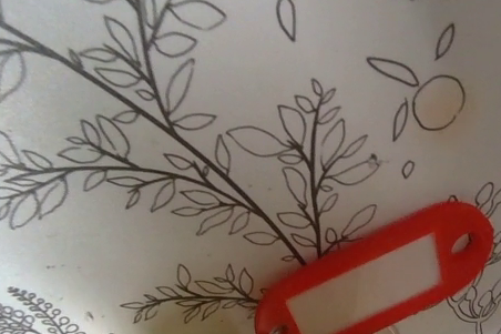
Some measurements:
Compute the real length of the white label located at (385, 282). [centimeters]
3.0 cm

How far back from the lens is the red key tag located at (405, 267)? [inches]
3.3 in

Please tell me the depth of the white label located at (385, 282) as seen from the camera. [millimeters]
84 mm

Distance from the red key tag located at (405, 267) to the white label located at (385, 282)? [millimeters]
5 mm

